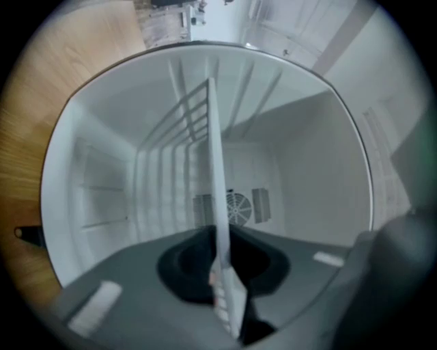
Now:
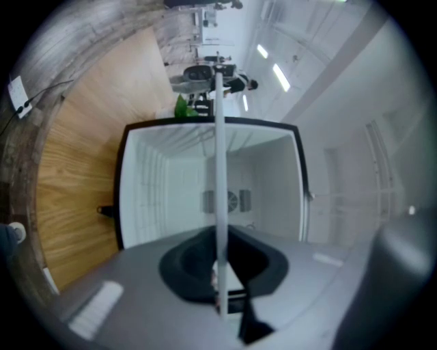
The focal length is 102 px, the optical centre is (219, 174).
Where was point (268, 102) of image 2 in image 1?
hidden
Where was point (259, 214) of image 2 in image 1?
[281, 223]
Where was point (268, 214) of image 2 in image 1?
[299, 223]
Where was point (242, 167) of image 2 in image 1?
[251, 155]
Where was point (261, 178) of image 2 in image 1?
[284, 168]
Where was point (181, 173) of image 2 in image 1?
[158, 169]
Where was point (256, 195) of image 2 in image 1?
[276, 195]
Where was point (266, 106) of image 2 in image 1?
hidden
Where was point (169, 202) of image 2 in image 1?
[142, 215]
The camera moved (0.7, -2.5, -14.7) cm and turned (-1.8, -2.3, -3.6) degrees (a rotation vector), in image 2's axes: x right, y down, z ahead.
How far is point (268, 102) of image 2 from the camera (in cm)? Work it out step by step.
In image 1: hidden, so can't triangulate
Depth by eye ≈ 286.5 cm
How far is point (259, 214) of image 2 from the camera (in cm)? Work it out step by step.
In image 1: (281, 223)
Lens distortion: too large to triangulate
Depth by eye ≈ 37.3 cm
